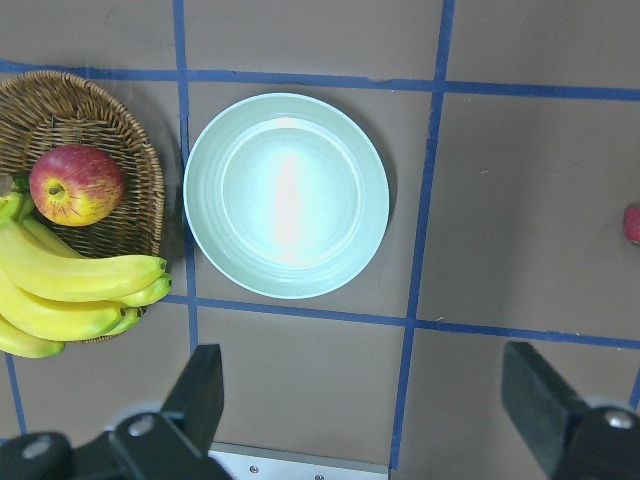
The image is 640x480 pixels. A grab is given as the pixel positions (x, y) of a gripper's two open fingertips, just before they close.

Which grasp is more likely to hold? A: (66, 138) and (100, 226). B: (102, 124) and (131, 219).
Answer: A

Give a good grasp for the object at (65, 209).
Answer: [[63, 137], [102, 227]]

